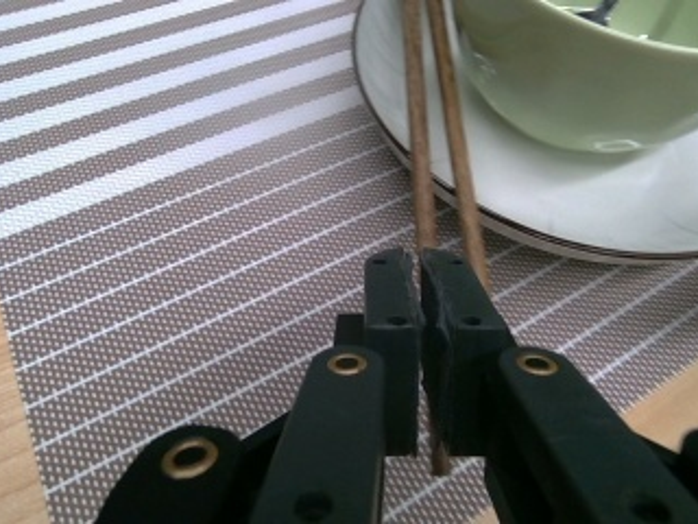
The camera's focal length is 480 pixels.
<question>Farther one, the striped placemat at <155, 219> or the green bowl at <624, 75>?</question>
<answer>striped placemat</answer>
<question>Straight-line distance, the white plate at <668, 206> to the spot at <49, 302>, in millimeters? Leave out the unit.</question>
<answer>219</answer>
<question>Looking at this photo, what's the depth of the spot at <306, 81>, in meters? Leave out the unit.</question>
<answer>0.208</answer>
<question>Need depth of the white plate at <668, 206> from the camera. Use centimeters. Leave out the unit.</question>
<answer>17.0</answer>
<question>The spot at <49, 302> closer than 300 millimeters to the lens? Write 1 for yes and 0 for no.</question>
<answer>1</answer>
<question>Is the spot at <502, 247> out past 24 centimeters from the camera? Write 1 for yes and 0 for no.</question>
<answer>0</answer>
